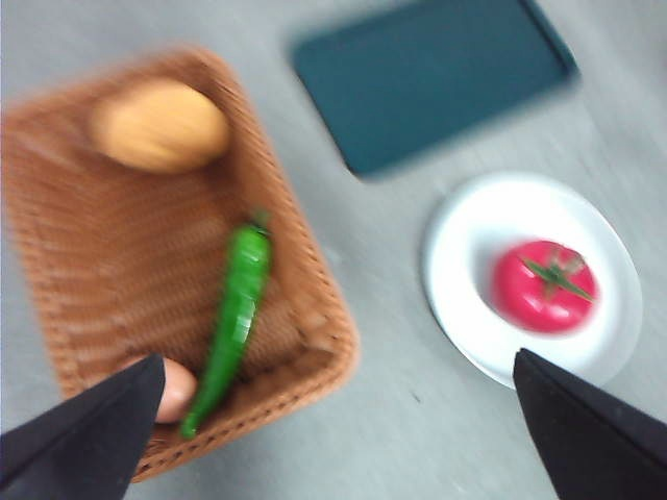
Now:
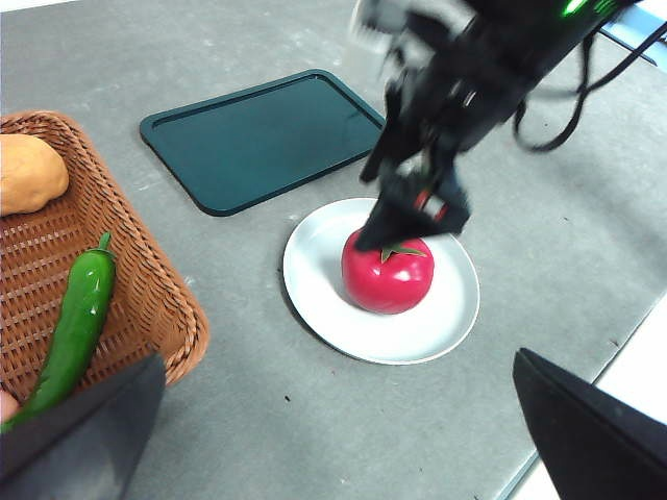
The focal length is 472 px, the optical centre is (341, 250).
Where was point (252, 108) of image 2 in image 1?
[416, 32]
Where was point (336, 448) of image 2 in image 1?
[456, 456]
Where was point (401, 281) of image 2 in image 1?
[560, 319]
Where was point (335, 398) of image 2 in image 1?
[462, 406]
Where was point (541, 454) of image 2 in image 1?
on the gripper
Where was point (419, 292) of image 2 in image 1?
[577, 327]
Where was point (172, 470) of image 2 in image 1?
[311, 448]
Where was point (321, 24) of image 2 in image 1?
out of view
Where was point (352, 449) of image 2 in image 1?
[472, 460]
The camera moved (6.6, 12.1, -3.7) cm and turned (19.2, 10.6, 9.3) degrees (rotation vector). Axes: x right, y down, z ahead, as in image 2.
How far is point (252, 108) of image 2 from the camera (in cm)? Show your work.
Match in image 1: (416, 32)
Lens distortion: small
With the camera's turn undone = (416, 32) rotated by (-19.2, -10.6, -9.3) degrees = (304, 203)
Shift in y = 203 - 108 = 95 px
Pixels from centre = 203 - 250 = -47 px
Depth = (focal length * move down - pixels from centre * move ahead) / shift = (472 * 12.1 - (-47) * (-3.7)) / 95 = (5711.2 - 173.9) / 95 = 5537.3 / 95 = 58.3 cm
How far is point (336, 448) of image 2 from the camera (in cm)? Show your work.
Match in image 1: (456, 456)
Lens distortion: small
With the camera's turn undone = (456, 456) rotated by (-19.2, -10.6, -9.3) degrees = (434, 651)
Shift in y = 651 - 448 = 203 px
Pixels from centre = 651 - 250 = 401 px
Depth = (focal length * move down - pixels from centre * move ahead) / shift = (472 * 12.1 - 401 * (-3.7)) / 203 = (5711.2 - (-1483.7)) / 203 = 7194.9 / 203 = 35.4 cm
